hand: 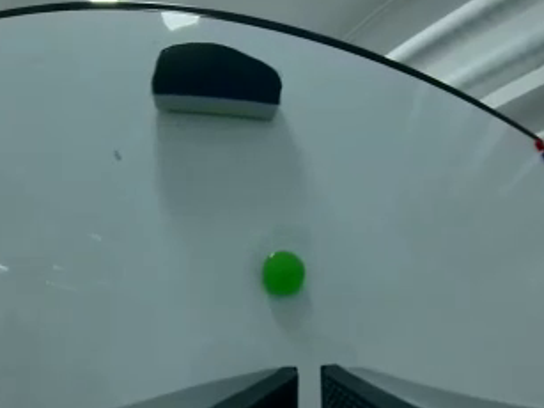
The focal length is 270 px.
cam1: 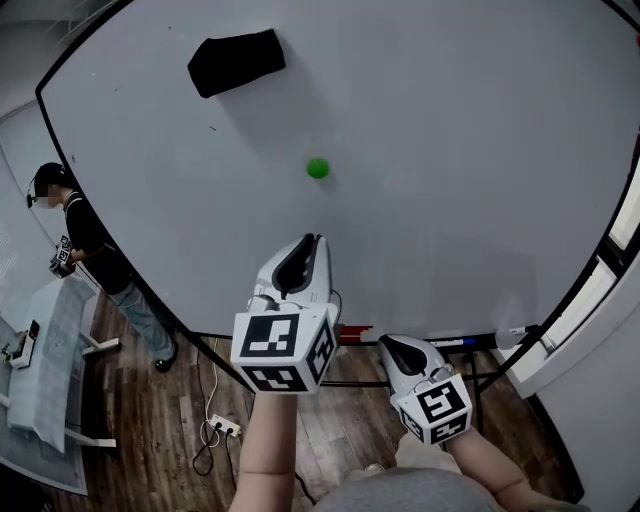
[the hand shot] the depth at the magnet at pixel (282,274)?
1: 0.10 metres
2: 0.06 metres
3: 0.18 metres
3
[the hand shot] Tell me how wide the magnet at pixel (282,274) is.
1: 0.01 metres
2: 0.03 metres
2
